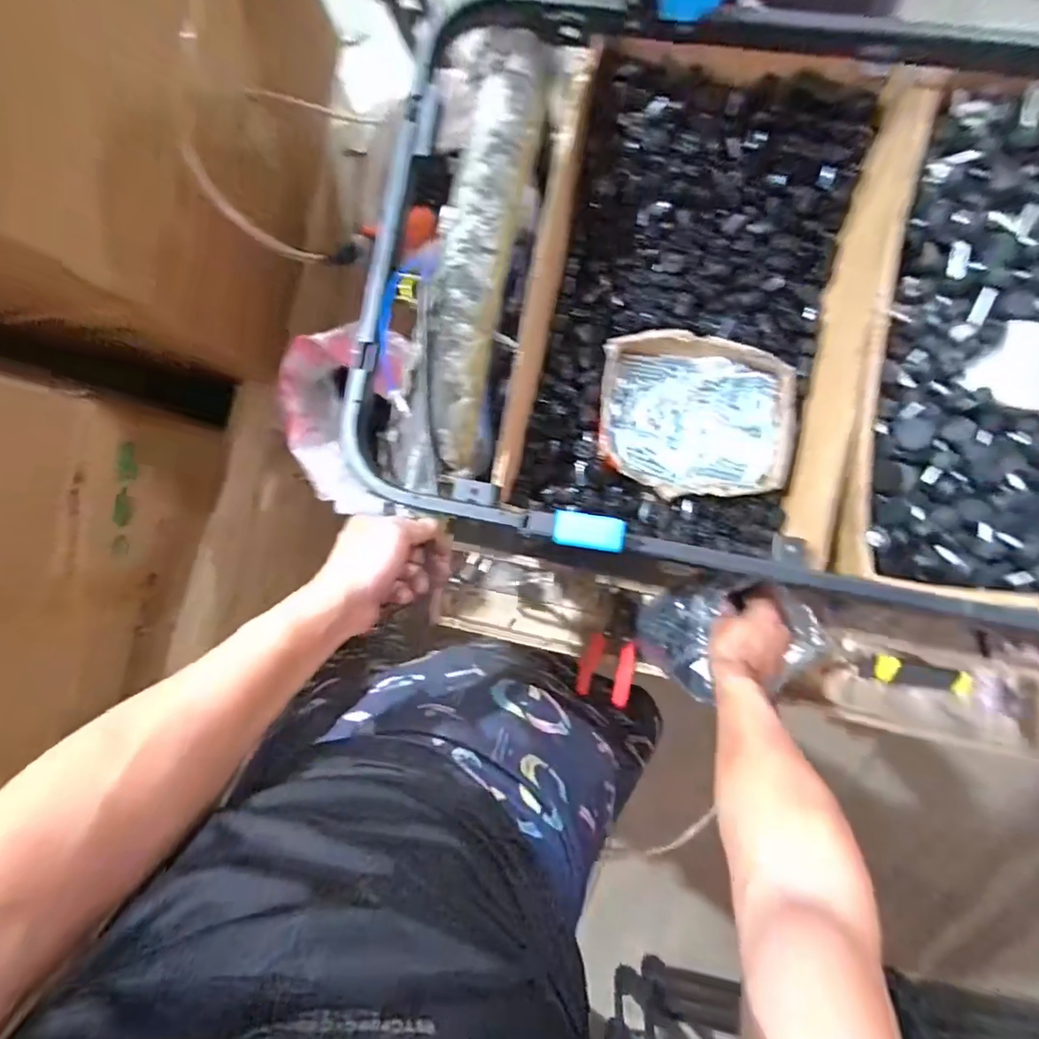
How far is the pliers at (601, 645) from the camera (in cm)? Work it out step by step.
Edge pixels: (636, 601), (611, 704)
Actual size parallel to the image plane ~ 14.8 cm
Size in the image = sqrt((636 - 611)**2 + (704 - 601)**2) = 106 px
Focal length ~ 560 px
Depth = focal length * actual size / size in the image = 560 * 14.8 / 106 = 78.2 cm
